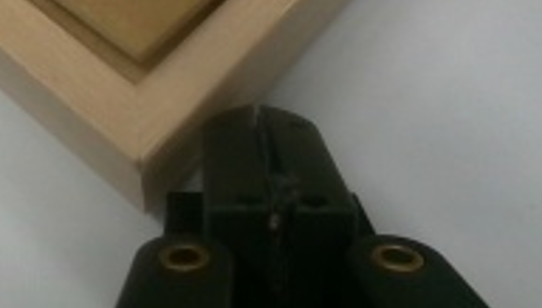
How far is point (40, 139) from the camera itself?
113 millimetres

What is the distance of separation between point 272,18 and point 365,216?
0.126 feet

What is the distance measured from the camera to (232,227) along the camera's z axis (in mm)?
75

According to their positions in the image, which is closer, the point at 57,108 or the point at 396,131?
the point at 57,108

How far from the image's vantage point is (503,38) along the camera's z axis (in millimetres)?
138

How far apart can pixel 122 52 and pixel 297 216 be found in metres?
0.055

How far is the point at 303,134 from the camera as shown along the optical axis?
9.0 centimetres

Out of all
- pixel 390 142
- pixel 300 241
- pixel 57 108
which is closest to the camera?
pixel 300 241

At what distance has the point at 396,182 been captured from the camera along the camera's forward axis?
12.1 cm

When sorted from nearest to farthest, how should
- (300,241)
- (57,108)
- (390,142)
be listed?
(300,241)
(57,108)
(390,142)

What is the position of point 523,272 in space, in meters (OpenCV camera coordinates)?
(0.045, 0.021, 0.118)

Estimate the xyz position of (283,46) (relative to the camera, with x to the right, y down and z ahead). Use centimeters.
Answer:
(0.2, -1.8, 10.5)

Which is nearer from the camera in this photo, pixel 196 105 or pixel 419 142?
pixel 196 105

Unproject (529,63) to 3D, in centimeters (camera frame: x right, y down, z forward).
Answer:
(5.4, -1.9, 13.6)

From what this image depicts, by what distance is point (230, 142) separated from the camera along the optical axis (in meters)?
0.088

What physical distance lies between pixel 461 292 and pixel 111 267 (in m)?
0.062

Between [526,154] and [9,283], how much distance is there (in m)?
0.101

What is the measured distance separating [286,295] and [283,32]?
5.1cm

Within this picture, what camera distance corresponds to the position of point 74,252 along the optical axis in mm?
106

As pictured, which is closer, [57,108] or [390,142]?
[57,108]

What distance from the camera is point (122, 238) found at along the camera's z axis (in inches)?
4.28

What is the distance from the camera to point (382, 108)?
0.127m

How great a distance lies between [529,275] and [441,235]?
1.7cm
